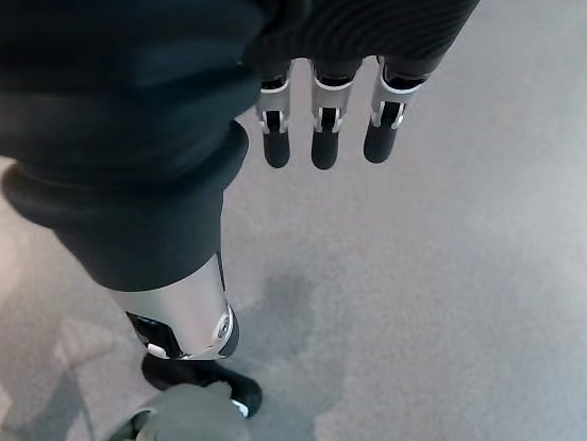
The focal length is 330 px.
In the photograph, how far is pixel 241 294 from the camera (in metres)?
0.575

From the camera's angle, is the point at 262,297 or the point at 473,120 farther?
the point at 473,120

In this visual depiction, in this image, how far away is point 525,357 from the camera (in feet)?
1.843

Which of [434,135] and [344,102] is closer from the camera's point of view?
[344,102]

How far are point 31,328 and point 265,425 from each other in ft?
1.359

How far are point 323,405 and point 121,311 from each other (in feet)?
1.203

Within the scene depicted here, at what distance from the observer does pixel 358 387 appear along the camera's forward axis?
535 mm

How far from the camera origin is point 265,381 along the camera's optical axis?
1.743 ft

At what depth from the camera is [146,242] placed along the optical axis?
0.095 m

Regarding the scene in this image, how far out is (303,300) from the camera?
576 mm

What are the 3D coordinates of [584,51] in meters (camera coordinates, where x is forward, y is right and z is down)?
(0.813, 0.690, -0.399)

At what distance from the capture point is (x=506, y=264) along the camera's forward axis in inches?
24.29

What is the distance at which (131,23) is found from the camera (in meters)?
0.055

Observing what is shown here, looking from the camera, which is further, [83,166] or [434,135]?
[434,135]

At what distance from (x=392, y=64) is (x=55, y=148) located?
0.104 metres

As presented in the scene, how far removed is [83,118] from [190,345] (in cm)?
11.8

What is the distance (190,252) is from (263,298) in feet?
1.591

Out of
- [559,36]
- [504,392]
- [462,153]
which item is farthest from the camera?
[559,36]

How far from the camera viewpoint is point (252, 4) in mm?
64

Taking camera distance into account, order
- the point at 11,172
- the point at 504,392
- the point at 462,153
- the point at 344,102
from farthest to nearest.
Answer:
1. the point at 462,153
2. the point at 504,392
3. the point at 344,102
4. the point at 11,172

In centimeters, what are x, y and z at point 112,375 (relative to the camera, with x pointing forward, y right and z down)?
(52.3, -28.9, 24.8)

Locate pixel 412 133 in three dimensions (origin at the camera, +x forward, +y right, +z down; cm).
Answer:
(70.6, 24.6, -17.8)

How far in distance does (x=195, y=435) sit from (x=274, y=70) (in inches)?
10.26
